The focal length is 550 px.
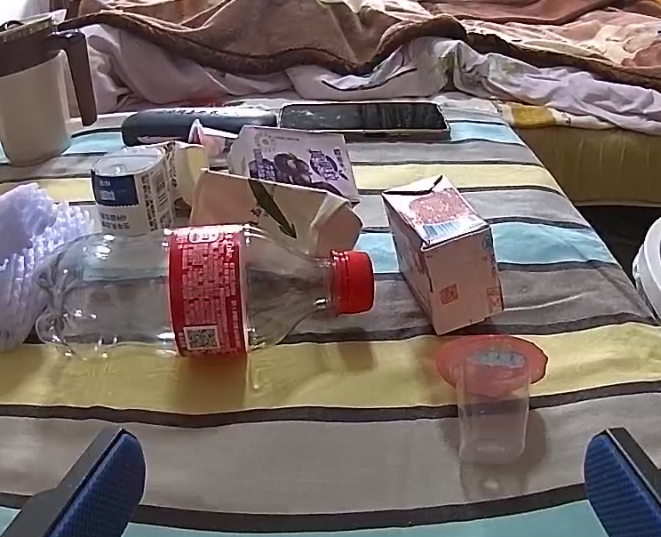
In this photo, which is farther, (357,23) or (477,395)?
(357,23)

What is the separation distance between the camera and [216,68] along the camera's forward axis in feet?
3.039

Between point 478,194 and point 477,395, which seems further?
point 478,194

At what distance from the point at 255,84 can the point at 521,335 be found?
31.83 inches

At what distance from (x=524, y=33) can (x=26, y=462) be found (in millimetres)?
1568

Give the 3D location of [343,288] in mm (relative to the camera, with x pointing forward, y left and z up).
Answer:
(250, -6, -9)

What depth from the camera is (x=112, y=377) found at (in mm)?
244

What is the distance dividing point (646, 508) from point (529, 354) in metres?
0.161

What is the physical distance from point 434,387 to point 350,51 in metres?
0.896

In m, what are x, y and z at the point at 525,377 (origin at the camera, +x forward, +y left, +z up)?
(0.222, -0.084, -0.047)

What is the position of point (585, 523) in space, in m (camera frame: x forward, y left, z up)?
(0.173, -0.094, -0.096)

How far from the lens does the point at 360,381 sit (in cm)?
24.1

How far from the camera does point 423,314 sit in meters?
0.279

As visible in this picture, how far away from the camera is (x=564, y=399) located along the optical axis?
0.740 ft

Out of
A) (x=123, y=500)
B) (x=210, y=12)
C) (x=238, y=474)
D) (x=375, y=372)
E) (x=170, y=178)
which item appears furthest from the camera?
(x=210, y=12)

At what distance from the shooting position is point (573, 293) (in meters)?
0.289

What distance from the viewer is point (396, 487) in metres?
0.195

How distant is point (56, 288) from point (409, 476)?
18.8 cm

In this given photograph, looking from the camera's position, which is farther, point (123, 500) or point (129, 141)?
point (129, 141)

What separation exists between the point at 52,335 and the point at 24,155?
0.284m

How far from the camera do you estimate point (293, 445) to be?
212mm

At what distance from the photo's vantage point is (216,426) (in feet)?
0.726

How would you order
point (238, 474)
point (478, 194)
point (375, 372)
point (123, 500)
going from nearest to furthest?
point (123, 500), point (238, 474), point (375, 372), point (478, 194)
